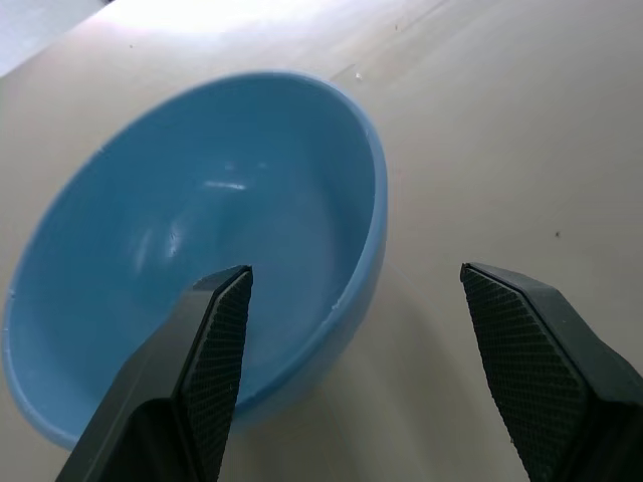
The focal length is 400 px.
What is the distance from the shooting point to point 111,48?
0.42 m

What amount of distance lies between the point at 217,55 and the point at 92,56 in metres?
0.21

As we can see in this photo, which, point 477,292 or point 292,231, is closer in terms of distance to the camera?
point 477,292

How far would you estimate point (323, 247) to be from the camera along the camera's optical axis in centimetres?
15.2

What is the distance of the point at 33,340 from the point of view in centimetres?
13.7

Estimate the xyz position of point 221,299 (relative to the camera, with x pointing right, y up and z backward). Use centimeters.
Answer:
(-2.0, -1.2, -8.1)

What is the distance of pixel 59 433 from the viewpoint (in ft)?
0.33

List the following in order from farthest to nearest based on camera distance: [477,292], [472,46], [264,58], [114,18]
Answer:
[114,18], [264,58], [472,46], [477,292]

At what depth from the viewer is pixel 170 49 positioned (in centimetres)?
35.5

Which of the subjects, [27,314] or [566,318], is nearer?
[566,318]

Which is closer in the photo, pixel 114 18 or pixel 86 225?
pixel 86 225

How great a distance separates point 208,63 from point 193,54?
0.03m

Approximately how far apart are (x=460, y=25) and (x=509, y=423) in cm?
21.8

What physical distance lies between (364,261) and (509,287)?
0.03 metres

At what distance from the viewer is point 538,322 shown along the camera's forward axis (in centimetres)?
7.0

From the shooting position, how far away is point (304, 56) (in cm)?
26.5

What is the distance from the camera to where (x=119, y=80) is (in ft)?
1.20

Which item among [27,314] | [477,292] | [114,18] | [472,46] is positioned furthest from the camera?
[114,18]

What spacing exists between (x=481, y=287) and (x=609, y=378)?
0.121 feet

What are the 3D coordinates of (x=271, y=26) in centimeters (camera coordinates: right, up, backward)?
(-3.9, 16.6, -30.7)

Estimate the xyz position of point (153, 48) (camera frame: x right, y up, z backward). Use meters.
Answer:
(-0.158, 0.181, -0.371)

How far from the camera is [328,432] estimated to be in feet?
0.41

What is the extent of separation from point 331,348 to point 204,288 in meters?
0.04
